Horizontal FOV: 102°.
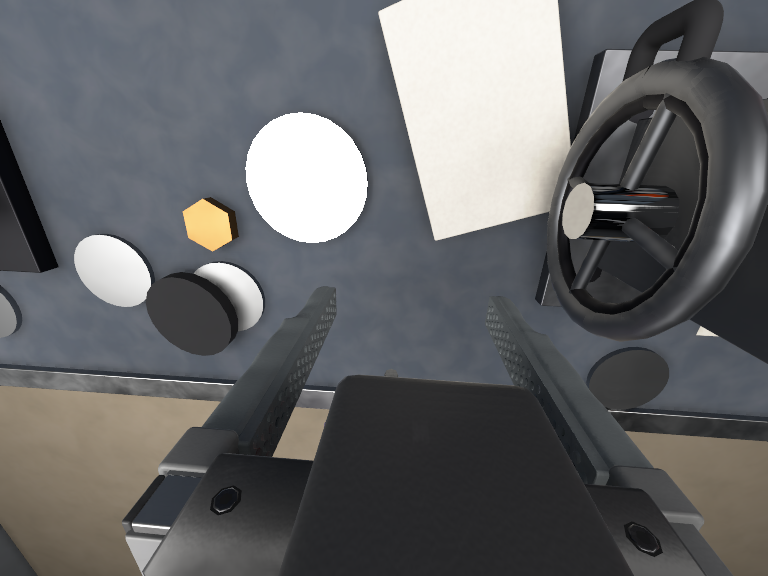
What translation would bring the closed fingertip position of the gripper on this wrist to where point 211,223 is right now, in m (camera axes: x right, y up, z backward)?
(-0.236, 0.092, -0.229)

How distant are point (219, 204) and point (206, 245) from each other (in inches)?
2.25

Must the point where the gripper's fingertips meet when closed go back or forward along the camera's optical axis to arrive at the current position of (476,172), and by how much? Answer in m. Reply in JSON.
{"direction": "forward", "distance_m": 0.179}

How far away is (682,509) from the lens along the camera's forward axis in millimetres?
62

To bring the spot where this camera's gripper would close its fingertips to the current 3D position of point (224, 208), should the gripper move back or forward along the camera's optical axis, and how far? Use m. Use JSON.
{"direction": "forward", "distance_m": 0.229}

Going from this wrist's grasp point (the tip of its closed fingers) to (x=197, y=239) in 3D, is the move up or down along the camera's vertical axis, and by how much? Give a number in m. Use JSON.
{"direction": "up", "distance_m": 0.073}

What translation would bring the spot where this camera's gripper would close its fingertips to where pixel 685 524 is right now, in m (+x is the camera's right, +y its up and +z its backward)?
(0.045, -0.037, 0.107)

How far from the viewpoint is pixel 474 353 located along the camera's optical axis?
468mm

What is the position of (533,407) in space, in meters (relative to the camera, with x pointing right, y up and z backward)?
(0.021, -0.017, -0.044)

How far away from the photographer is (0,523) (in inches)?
85.00

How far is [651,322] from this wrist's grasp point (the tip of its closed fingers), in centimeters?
15.8

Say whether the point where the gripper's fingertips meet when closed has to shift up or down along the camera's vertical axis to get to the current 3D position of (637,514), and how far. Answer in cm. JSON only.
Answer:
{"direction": "down", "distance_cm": 2.9}

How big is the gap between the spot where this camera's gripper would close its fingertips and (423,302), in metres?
0.277

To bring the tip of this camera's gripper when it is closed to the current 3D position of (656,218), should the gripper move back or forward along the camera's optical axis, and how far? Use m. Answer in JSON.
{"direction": "forward", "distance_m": 0.058}

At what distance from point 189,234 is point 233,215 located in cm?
6.3

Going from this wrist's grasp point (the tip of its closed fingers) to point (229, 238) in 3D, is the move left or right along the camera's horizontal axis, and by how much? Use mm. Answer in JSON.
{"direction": "left", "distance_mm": 216}

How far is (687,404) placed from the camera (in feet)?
1.573

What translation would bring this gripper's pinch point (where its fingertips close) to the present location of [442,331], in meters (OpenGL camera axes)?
(0.072, -0.055, -0.289)

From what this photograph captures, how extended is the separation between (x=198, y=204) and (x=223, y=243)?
2.14 inches

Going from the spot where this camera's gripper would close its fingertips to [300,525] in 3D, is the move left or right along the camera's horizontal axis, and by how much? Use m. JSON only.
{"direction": "left", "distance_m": 0.022}
